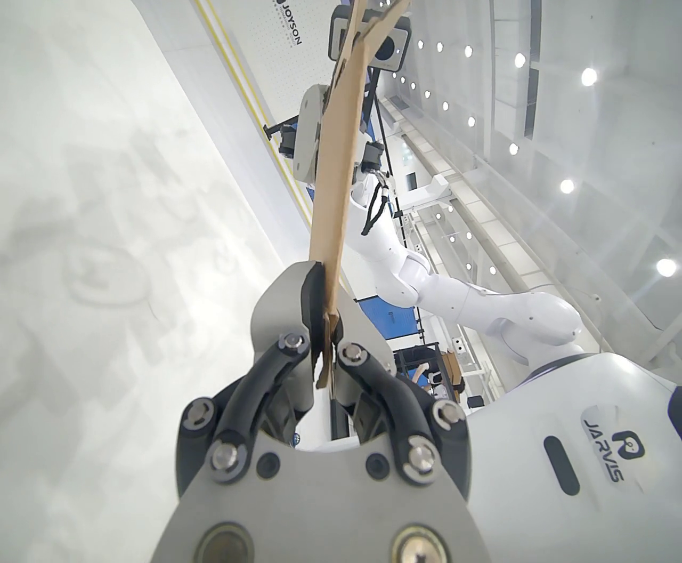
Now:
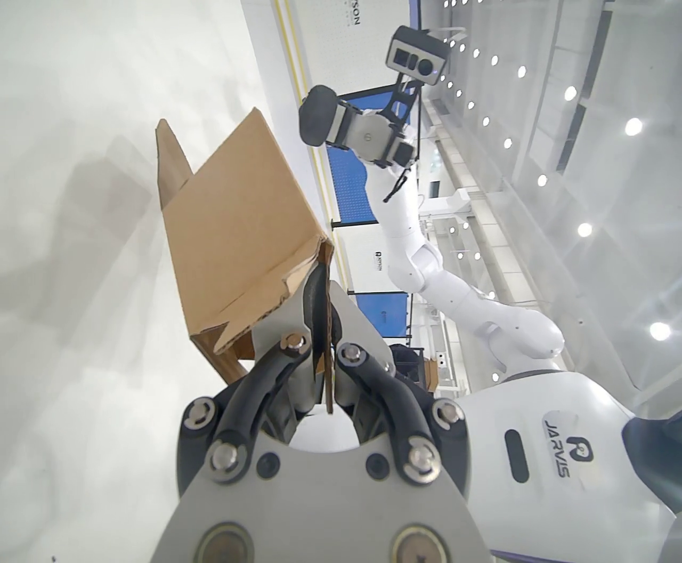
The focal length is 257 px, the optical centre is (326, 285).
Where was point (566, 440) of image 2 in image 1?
[611, 438]
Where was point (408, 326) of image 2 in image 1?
[417, 320]
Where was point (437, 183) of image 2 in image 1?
[412, 175]
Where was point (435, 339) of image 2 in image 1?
[448, 327]
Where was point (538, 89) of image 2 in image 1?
[488, 63]
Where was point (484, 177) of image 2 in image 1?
[456, 159]
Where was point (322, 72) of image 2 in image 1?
[277, 97]
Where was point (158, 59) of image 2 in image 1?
[69, 136]
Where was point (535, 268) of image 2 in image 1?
[529, 235]
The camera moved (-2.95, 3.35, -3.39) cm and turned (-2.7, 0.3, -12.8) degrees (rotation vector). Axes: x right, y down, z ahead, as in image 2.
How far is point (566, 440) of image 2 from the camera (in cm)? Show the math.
In image 1: (611, 438)
Lens distortion: too large to triangulate
Estimated depth ≈ 31.5 cm
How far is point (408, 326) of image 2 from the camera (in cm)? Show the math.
In image 1: (417, 320)
Lens distortion: small
With the camera's turn undone = (417, 320) rotated by (2.7, -0.3, 12.8) degrees = (406, 327)
Disparity in x = 406 - 408 = -2 px, too small to triangulate
Estimated depth ≈ 400.8 cm
